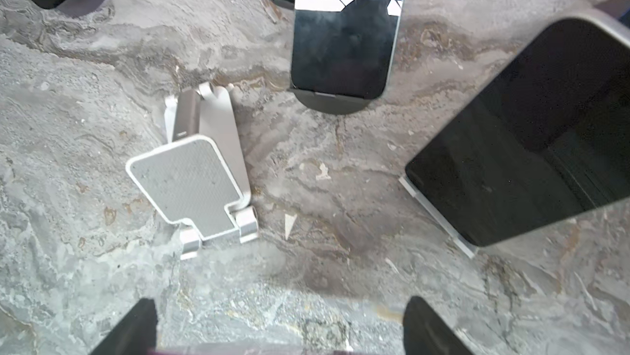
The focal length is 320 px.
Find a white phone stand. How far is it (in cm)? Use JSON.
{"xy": [189, 175], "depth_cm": 23.2}
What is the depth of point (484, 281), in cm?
23.1
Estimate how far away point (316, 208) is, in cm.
26.7
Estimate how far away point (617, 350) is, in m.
0.208
